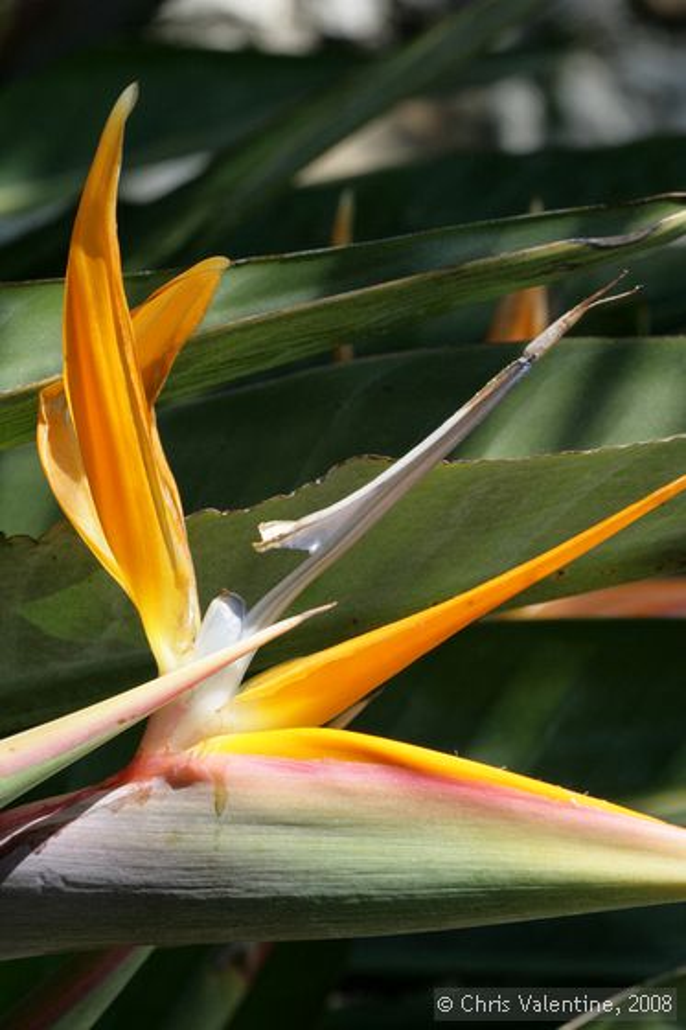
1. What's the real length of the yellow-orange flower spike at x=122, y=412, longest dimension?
9.8 cm.
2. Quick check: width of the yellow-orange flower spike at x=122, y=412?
1.9 cm.
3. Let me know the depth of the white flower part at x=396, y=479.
42.2 cm.
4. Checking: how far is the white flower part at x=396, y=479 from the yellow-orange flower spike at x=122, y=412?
4.8 cm.
